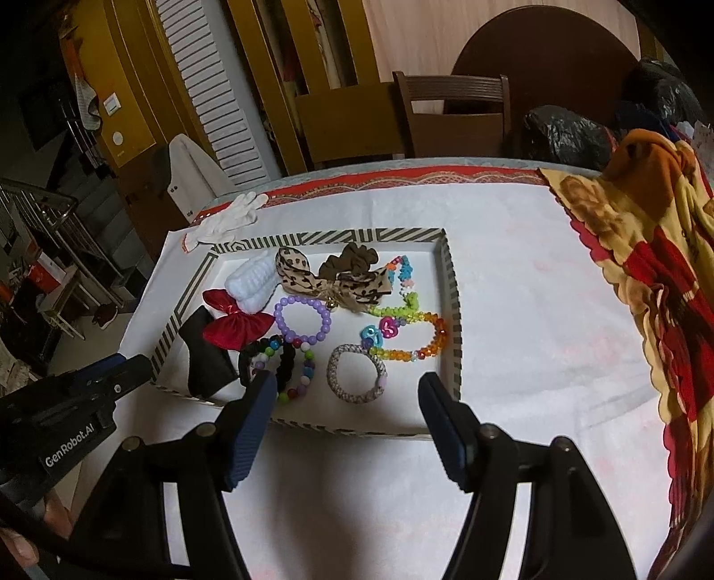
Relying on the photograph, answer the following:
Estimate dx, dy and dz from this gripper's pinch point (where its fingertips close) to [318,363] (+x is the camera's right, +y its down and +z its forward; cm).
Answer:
(-2.6, 2.0, 13.2)

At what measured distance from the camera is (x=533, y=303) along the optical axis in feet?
0.821

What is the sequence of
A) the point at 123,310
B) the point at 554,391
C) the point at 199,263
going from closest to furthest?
the point at 554,391 < the point at 199,263 < the point at 123,310

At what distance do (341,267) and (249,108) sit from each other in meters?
0.974

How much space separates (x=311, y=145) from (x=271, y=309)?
791mm

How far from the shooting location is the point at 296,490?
19.0 centimetres

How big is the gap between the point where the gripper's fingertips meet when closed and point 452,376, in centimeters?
11.9

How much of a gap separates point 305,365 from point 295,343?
27 mm

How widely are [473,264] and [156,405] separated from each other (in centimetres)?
42.7

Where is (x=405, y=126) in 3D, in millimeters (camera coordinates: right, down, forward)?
(199, -585, 743)

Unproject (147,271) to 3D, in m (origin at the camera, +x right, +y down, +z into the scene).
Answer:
(-1.676, -0.283, 1.873)

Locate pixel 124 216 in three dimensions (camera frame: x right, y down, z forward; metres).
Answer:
(-2.094, -0.843, 1.872)

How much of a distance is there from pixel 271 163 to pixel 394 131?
0.567 metres

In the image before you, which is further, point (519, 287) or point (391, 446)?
point (519, 287)

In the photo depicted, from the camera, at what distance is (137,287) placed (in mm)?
1745

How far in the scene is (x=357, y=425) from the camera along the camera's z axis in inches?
8.52

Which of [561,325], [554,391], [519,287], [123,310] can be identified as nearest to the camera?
[554,391]

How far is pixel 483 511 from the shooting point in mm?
44

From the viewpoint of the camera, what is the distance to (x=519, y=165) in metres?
0.438

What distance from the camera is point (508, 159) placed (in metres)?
0.458

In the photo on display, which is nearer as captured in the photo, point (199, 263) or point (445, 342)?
point (445, 342)

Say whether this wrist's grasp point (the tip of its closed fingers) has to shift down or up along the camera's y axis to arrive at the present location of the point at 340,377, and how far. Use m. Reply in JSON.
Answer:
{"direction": "down", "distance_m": 0.030}

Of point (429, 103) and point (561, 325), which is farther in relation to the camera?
point (429, 103)

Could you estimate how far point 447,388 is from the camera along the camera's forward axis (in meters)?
0.214

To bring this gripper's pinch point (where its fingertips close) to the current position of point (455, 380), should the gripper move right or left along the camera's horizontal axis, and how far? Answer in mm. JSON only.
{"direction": "right", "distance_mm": 87}

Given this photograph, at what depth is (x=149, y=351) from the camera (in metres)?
0.322

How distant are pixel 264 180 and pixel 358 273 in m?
0.957
